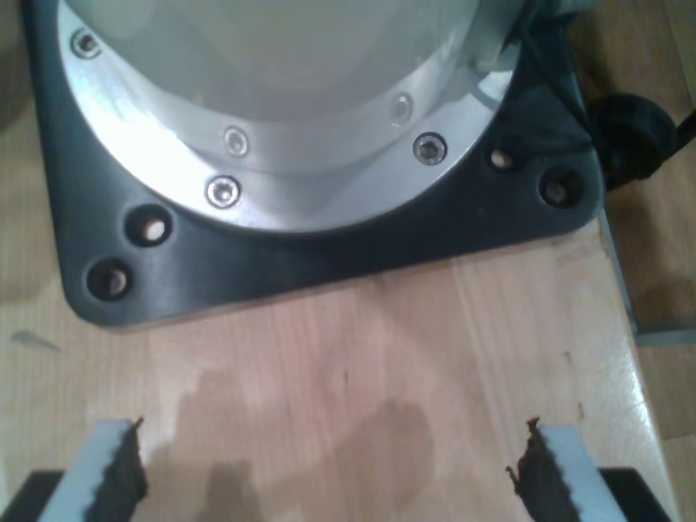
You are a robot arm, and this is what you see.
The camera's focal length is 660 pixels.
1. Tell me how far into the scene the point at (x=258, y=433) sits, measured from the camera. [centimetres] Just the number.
17
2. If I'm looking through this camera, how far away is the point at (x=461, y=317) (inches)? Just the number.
7
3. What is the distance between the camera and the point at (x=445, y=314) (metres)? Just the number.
0.18
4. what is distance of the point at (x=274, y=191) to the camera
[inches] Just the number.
7
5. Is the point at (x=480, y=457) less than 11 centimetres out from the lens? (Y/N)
N.
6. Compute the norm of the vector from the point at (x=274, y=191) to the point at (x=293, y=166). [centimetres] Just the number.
1
